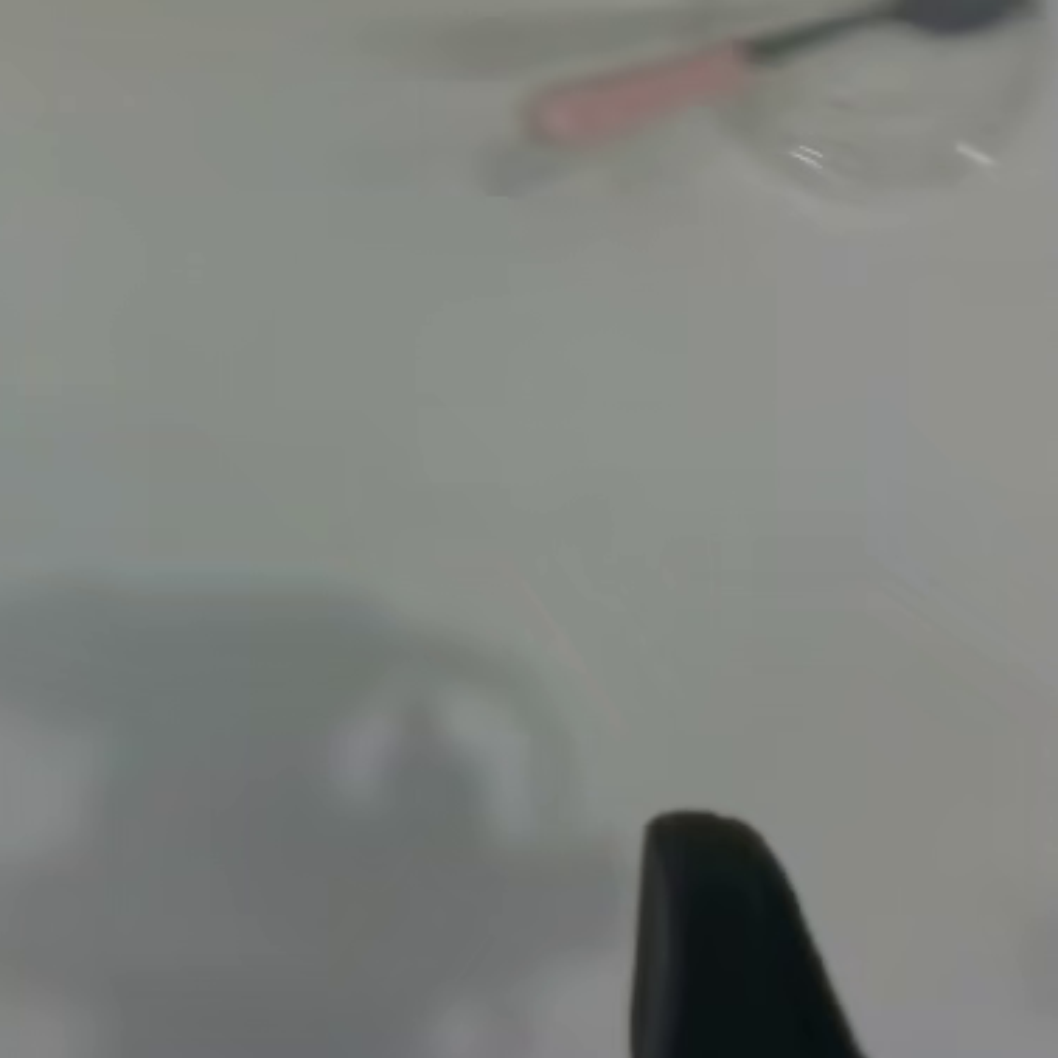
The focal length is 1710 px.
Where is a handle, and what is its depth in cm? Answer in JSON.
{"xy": [593, 110], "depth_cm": 43.7}
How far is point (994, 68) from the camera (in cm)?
44.1
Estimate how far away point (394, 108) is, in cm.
43.7
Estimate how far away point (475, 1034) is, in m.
0.42
